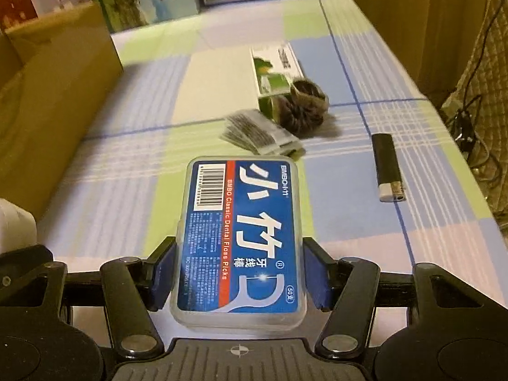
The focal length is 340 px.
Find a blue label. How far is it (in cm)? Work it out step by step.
Position in the image: (238, 251)
Endpoints: (183, 236), (295, 236)
Size in pixels = 295 - 183 = 112 px
Real size ~ 4.4 cm
Depth = focal length * real size / size in pixels = 340 * 4.4 / 112 = 13.4 cm
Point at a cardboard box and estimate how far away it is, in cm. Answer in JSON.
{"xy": [4, 129], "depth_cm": 27.8}
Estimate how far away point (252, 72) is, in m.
0.459
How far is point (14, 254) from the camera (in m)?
0.141
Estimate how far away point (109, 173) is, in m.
0.366
